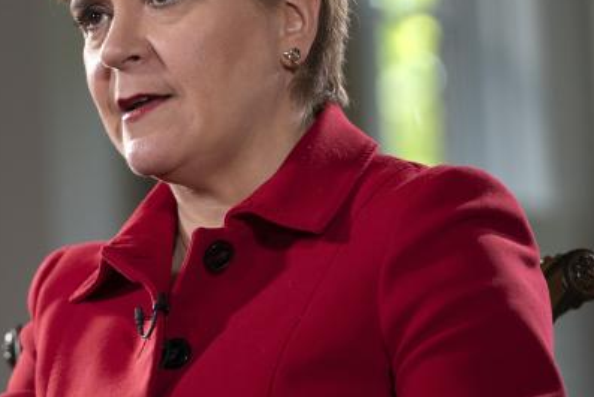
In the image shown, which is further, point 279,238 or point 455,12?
point 455,12

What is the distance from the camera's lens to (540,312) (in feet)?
10.8

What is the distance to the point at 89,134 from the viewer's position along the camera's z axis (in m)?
8.46

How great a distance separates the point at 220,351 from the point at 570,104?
629 cm

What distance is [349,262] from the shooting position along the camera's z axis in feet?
11.1

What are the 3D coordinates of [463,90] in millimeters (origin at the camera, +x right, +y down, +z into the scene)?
(435, -282, 9688)

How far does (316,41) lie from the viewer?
3833 mm

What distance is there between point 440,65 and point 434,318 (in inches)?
256

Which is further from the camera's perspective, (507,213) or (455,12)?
(455,12)

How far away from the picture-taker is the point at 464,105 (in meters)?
9.67

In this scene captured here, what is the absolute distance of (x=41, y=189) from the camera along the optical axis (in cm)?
828

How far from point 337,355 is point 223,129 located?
43cm

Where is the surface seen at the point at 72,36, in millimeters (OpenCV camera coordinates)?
(-517, -372, 8512)

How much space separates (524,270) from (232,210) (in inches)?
13.8

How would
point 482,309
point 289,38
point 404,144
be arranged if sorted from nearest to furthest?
point 482,309, point 289,38, point 404,144

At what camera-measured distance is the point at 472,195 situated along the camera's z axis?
11.0 ft

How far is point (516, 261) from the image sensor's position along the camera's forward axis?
3329mm

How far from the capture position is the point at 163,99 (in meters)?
3.63

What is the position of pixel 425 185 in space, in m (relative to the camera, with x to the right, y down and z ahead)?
(0.12, -0.01, 3.38)

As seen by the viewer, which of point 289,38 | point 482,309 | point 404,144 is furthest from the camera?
point 404,144

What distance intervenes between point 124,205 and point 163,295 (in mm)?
4975

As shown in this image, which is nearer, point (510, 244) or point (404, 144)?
point (510, 244)

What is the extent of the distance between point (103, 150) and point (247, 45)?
15.9 ft
